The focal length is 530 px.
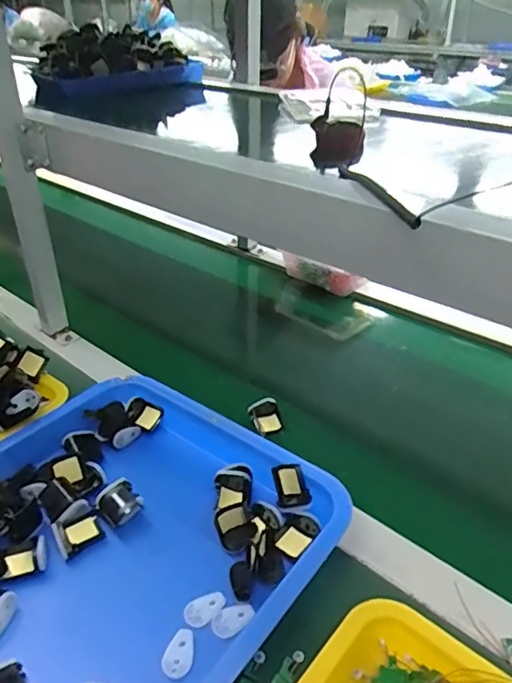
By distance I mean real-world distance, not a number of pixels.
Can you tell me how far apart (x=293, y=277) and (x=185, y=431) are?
0.439 meters

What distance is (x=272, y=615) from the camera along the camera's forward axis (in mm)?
402

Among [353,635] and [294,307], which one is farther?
[294,307]

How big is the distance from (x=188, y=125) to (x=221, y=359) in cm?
48.8

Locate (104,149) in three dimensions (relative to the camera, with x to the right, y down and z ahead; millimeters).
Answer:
(-215, -271, 749)

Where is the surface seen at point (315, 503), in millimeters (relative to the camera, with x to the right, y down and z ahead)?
(57, 154, 506)

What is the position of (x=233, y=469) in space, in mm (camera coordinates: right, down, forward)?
(-24, 131, 543)

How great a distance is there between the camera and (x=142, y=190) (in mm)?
884

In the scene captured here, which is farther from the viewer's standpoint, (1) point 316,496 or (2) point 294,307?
(2) point 294,307

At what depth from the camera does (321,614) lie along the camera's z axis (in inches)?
17.83

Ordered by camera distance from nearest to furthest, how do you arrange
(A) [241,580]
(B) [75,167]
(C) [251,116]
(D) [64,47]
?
(A) [241,580]
(B) [75,167]
(D) [64,47]
(C) [251,116]

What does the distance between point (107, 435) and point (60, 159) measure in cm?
37.3

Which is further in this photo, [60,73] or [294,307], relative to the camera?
[294,307]

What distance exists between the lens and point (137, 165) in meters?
0.828

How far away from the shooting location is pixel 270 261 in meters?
1.052

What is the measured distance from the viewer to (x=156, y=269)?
41.12 inches

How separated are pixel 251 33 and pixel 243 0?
47 mm

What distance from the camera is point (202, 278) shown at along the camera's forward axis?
111.3cm

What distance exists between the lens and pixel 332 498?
489mm

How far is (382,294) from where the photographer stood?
94.0cm

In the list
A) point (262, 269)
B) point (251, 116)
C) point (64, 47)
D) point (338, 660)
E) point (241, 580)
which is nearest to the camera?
point (338, 660)

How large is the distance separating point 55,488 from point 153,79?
2.169 ft

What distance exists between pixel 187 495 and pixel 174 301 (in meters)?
0.540
